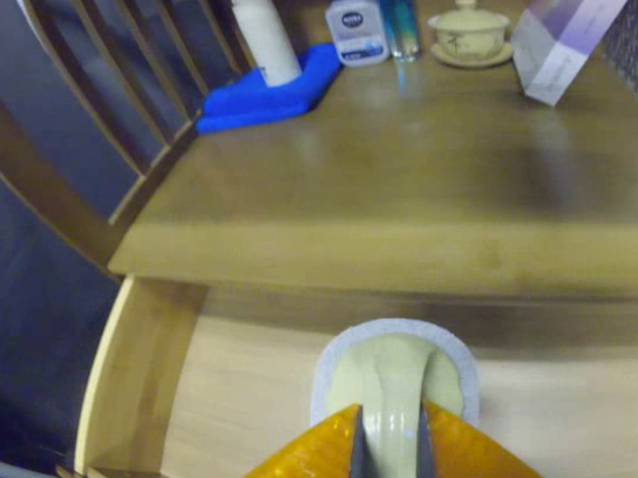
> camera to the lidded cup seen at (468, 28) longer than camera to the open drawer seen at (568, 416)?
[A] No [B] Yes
[B] Yes
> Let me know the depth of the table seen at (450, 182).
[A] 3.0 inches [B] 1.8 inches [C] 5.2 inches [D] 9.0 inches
[D] 9.0 inches
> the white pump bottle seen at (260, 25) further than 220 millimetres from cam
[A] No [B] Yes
[B] Yes
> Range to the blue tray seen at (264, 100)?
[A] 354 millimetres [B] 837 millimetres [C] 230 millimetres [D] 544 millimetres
[A] 354 millimetres
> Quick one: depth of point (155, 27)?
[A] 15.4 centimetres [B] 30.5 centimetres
[B] 30.5 centimetres
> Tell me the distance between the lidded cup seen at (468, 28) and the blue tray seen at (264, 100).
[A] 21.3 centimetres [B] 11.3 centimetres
[A] 21.3 centimetres
